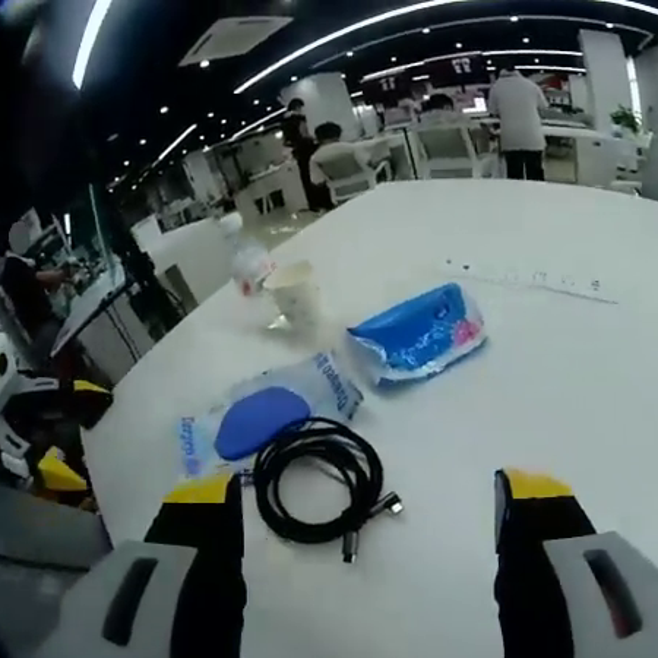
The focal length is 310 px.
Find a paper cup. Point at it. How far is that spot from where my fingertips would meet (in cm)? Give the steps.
Where the fingertips would meet: at (391, 472), depth ≈ 12.8 cm
Paper cup: at (291, 284), depth ≈ 36.3 cm
Ahead = object depth - fingertip depth = 36.3 - 12.8 = 23.5 cm
Right of the fingertips ≈ -10.1 cm
Down from the fingertips ≈ -13.1 cm
Distance = sqrt(ahead^2 + right^2 + down^2) = sqrt(23.5^2 + (-10.1)^2 + (-13.1)^2) = 28.7 cm
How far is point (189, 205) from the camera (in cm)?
439.5
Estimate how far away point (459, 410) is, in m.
0.26
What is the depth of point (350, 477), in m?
0.24
